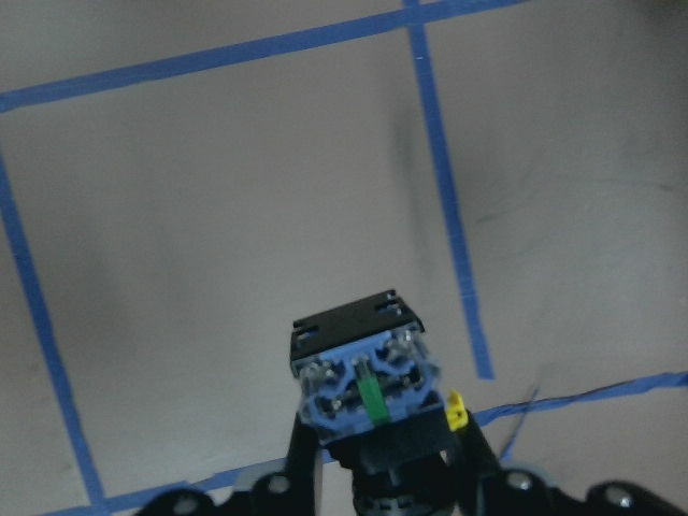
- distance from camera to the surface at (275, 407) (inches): 11.6
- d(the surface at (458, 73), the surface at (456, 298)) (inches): 5.0
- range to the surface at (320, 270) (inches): 11.3
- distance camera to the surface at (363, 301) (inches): 6.0
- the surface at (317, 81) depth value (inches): 10.8
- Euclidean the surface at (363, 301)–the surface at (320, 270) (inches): 5.3
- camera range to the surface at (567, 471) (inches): 12.3
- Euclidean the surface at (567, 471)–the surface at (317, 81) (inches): 11.0
